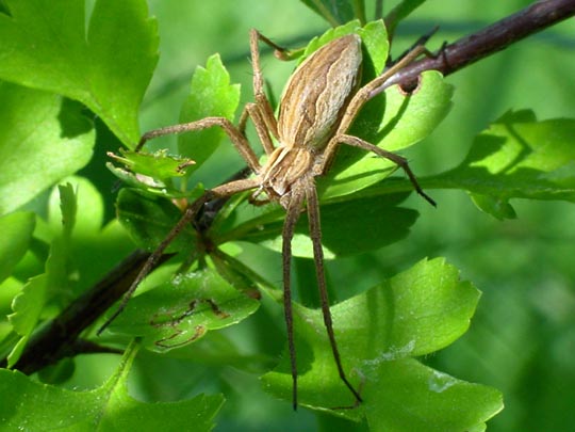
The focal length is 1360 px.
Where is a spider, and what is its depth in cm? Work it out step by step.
Position in the image: (295, 155)
Opposite edges: (295, 408), (333, 40)
Apparent size = √((333 − 295)² + (408 − 40)²) = 370 px
Real size ≈ 2.9 cm
Depth = focal length × real size ÷ apparent size = 1360 × 2.9 ÷ 370 = 10.7 cm
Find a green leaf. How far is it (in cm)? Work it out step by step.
Position in the image: (384, 342)
Opposite edges: (267, 389), (478, 298)
Apparent size = √((478 − 267)² + (389 − 298)²) = 230 px
Real size ≈ 1.5 cm
Depth = focal length × real size ÷ apparent size = 1360 × 1.5 ÷ 230 = 8.9 cm
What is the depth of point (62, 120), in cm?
10.0
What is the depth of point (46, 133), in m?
0.100
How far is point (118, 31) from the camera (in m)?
0.095
